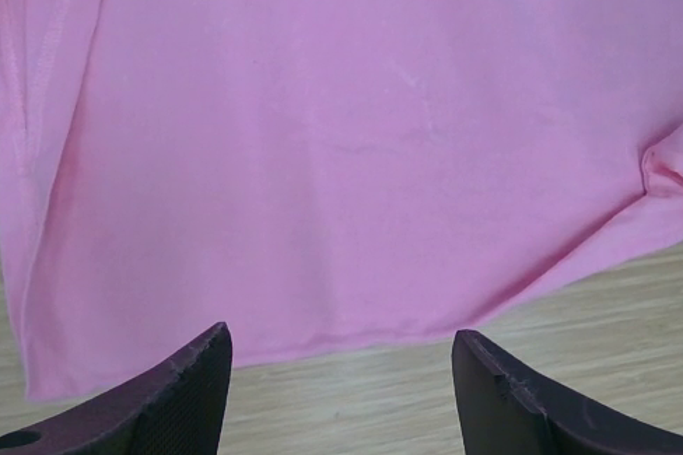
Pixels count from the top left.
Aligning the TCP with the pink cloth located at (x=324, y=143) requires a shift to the left.
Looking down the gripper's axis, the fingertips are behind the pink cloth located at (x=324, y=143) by 18 cm.
